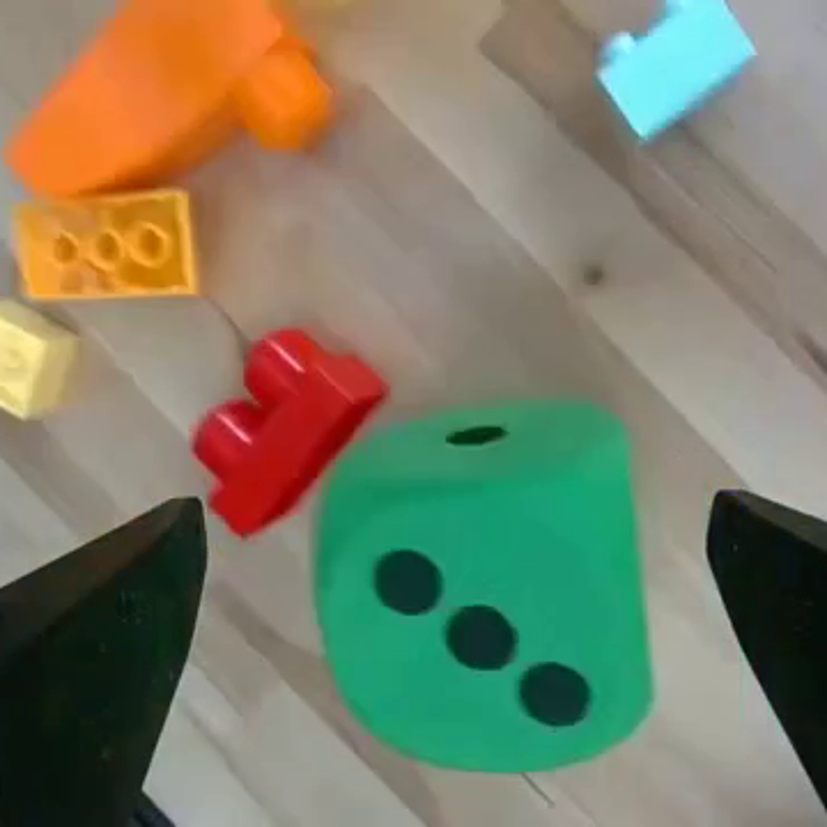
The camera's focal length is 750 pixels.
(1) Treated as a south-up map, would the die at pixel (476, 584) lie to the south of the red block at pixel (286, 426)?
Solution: no
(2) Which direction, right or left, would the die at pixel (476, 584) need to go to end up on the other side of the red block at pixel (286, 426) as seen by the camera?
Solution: left
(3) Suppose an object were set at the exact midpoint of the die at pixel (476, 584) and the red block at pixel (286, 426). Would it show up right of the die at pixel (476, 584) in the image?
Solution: no
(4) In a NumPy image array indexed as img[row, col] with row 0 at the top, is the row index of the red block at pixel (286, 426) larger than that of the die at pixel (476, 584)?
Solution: no
